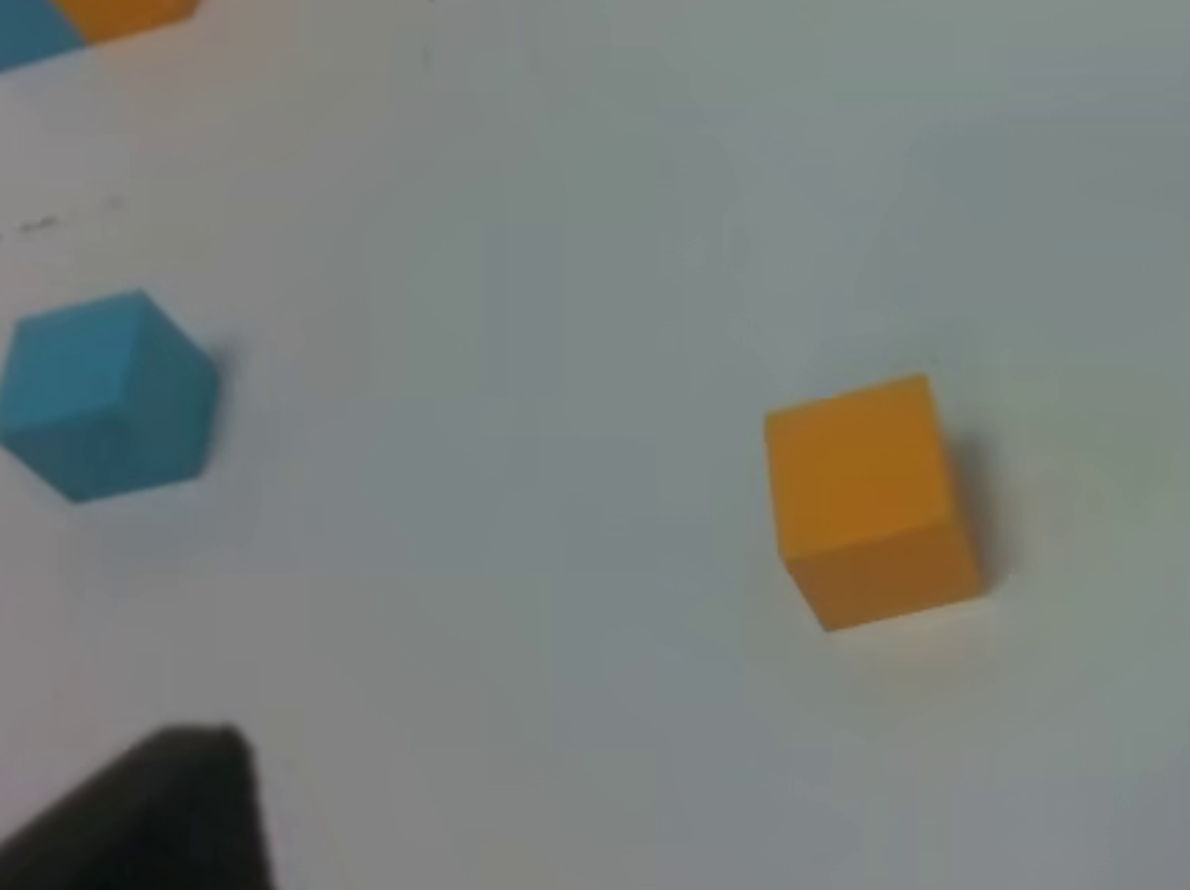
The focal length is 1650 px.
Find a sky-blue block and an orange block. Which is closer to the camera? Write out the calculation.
Sky-blue block: at (108, 388), depth ≈ 38.4 cm
Orange block: at (872, 534), depth ≈ 31.9 cm
Comparison: 31.9 < 38.4
Closer: orange block
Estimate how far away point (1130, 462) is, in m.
0.355
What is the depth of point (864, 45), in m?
0.451
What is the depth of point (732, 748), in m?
0.333
